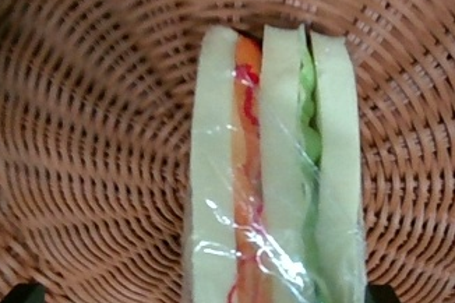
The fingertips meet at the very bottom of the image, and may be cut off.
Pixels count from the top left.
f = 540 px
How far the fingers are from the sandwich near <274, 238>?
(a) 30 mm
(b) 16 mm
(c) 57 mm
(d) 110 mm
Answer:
a
